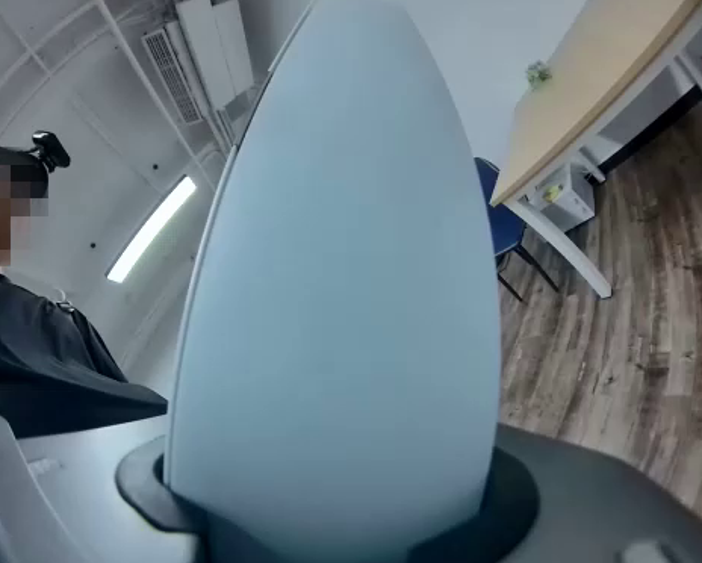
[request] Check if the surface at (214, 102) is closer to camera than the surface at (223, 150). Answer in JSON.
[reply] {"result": true}
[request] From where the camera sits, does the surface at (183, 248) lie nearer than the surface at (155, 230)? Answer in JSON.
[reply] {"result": false}
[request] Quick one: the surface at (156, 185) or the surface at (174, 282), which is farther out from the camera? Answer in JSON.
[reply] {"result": "surface at (174, 282)"}
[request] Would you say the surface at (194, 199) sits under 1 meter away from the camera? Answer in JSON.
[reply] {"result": false}
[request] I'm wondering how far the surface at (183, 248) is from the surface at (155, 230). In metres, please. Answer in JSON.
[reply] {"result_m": 0.87}
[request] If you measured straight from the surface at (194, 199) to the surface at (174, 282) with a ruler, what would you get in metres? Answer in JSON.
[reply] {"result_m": 1.24}
